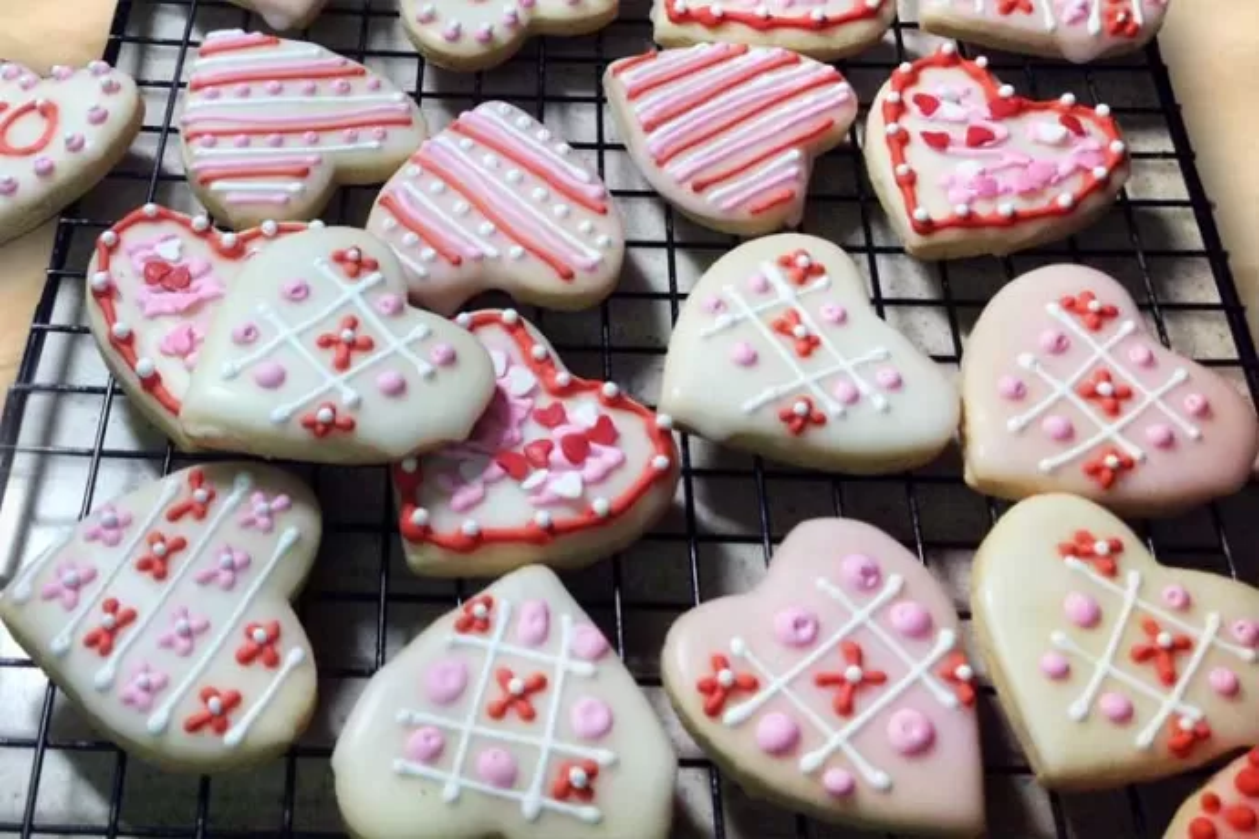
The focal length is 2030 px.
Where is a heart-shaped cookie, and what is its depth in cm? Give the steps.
Location: (836, 686)
Edges: (723, 599), (982, 807)
Span in the image = sqrt((982 - 723)^2 + (807 - 599)^2) = 332 px
Physical span ≈ 7.2 cm
Distance = focal length * physical span / span in the image = 2030 * 7.2 / 332 = 44.0 cm
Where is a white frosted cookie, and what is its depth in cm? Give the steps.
Location: (331, 360)
Edges: (203, 349), (491, 371)
Span in the image = sqrt((491 - 203)^2 + (371 - 349)^2) = 289 px
Physical span ≈ 6.6 cm
Distance = focal length * physical span / span in the image = 2030 * 6.6 / 289 = 46.4 cm
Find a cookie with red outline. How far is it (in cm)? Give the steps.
Location: (537, 469)
Edges: (402, 538), (650, 411)
Span in the image = sqrt((650 - 402)^2 + (538 - 411)^2) = 279 px
Physical span ≈ 6.4 cm
Distance = focal length * physical span / span in the image = 2030 * 6.4 / 279 = 46.6 cm
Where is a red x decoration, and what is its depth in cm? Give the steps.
Location: (849, 679)
Edges: (836, 712), (860, 644)
Span in the image = sqrt((860 - 836)^2 + (712 - 644)^2) = 72 px
Physical span ≈ 1.6 cm
Distance = focal length * physical span / span in the image = 2030 * 1.6 / 72 = 45.1 cm
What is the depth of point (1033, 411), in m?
0.479
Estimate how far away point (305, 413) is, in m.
0.453
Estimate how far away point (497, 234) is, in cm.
50.3
